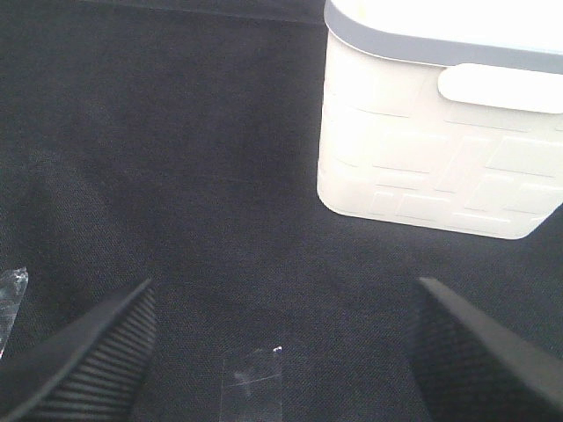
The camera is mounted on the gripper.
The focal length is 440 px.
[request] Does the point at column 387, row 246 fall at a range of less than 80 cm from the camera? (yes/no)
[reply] Yes
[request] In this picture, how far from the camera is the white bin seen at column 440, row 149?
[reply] Estimated at 26.3 cm.
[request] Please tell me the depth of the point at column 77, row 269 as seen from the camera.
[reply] Somewhere near 31.1 cm.
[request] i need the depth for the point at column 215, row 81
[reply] Close to 45.8 cm.
